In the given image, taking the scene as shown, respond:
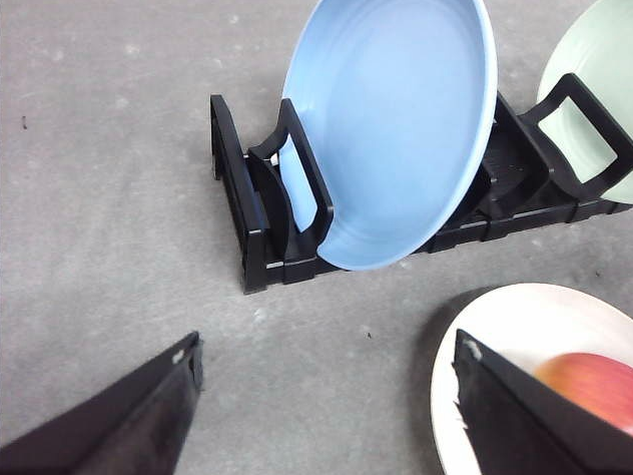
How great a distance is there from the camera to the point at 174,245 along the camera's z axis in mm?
346

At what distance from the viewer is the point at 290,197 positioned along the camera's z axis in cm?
35.9

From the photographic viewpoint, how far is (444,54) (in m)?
0.261

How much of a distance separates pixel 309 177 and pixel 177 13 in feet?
1.015

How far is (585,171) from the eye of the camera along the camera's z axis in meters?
0.415

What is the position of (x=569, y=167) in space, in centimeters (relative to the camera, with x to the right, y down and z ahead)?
(23.5, -6.5, 41.9)

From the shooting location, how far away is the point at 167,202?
36.5 centimetres

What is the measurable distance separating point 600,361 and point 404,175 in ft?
0.564

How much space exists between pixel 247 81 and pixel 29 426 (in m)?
0.339

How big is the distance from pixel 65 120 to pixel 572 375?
42.8 cm

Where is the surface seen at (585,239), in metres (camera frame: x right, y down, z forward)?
(0.246, 0.001, 0.412)

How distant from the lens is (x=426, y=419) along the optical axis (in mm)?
304

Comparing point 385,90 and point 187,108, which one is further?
point 187,108

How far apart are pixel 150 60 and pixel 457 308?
36.8 centimetres

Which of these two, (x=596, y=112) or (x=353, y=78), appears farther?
(x=596, y=112)

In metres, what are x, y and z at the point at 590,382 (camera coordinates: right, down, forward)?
(0.161, 0.085, 0.265)

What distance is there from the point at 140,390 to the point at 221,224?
0.274m

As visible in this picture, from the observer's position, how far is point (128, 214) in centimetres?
35.3

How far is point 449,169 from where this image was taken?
0.252m

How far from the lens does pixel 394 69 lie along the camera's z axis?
0.986 feet

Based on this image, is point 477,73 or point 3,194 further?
point 3,194

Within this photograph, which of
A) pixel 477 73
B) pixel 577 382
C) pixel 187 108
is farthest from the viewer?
pixel 187 108

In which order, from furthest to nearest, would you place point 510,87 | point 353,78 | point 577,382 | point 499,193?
point 510,87 > point 499,193 > point 353,78 > point 577,382
